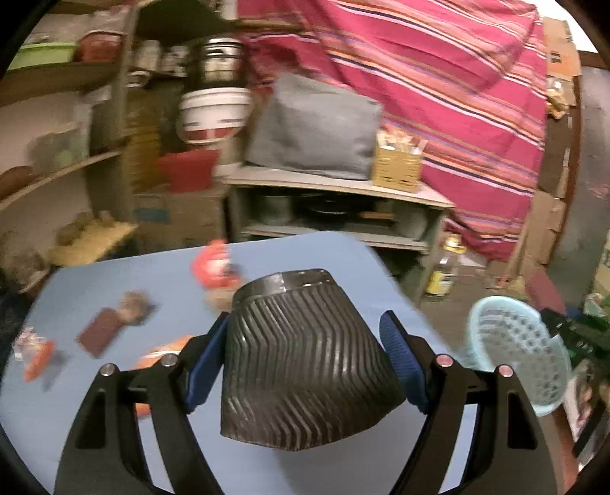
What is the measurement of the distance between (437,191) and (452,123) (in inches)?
14.11

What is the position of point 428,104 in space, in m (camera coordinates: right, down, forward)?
(0.562, -0.662, 0.809)

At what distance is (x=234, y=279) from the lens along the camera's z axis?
0.346 m

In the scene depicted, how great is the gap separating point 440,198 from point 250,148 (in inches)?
29.29

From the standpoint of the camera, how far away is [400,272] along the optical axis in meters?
1.034

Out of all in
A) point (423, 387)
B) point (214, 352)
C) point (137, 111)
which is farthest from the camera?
point (137, 111)

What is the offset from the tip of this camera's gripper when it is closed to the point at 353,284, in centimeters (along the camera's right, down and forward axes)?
(7.9, 2.0, 24.0)

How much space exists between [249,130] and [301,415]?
1.020m

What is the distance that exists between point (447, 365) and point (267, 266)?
0.356 meters

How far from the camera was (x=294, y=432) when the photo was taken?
0.066 m

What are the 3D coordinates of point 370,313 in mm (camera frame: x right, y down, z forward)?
(93, 89, 315)

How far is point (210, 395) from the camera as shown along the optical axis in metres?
0.194

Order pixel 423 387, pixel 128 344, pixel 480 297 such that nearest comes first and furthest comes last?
pixel 423 387, pixel 128 344, pixel 480 297

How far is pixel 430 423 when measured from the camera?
4.4cm

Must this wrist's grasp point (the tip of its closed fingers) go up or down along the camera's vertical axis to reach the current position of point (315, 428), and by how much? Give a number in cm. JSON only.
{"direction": "down", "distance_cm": 2.9}

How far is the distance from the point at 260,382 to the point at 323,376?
0.078 feet

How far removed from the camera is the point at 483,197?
991mm

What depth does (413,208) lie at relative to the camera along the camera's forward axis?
31.14 inches

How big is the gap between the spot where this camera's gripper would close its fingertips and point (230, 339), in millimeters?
49

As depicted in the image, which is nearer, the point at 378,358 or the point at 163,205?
the point at 378,358

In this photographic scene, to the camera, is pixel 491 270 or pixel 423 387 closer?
pixel 423 387

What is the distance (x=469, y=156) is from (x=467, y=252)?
0.661m

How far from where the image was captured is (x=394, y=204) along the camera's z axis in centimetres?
84.9

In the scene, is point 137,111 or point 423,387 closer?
point 423,387

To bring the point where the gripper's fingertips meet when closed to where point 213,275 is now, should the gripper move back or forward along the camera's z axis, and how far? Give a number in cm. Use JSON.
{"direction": "forward", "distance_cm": 18.8}

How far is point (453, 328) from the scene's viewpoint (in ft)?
2.964

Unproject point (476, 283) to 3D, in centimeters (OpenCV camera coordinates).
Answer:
(110.6, 21.5, 121.6)
